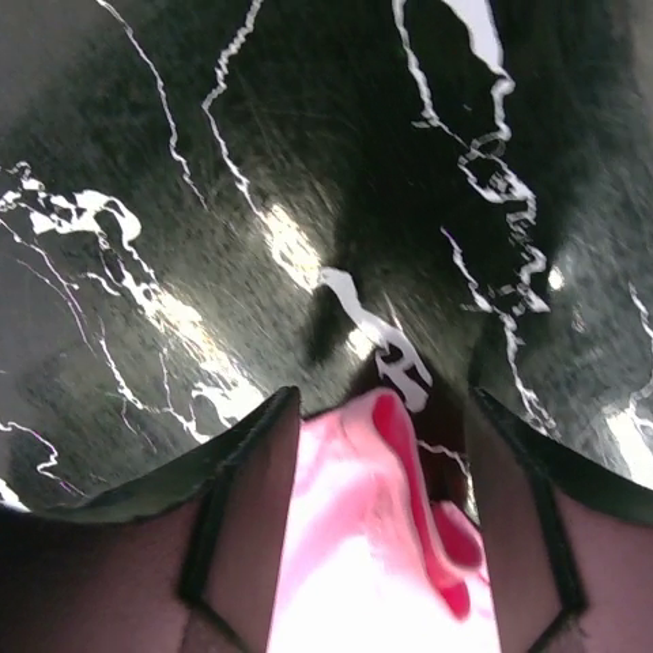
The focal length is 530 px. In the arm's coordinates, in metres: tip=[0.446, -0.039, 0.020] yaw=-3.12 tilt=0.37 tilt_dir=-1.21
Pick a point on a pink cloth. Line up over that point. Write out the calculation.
Pink cloth: pixel (382, 567)
Spot straight below the gripper: (379, 401)
Gap right in the picture ≈ 0.003 m
Gap up in the picture ≈ -0.037 m
Picture right, in the arm's axes = (cos(yaw), sin(yaw)) = (cos(-3.12), sin(-3.12)) = (-1.000, -0.022)
Picture up, in the arm's axes = (-sin(yaw), cos(yaw)) = (0.022, -1.000)
Move = gap right · picture right + gap up · picture up = 0.003 · (-1.000, -0.022) + (-0.037) · (0.022, -1.000) = (-0.004, 0.037) m
Goal = tip + move = (0.446, -0.039) + (-0.004, 0.037) = (0.442, -0.002) m
Distance to move = √((-0.004)² + 0.037²) = 0.037 m
Lined up before moving (within 0.02 m)? 0.037 ≥ 0.02, so no
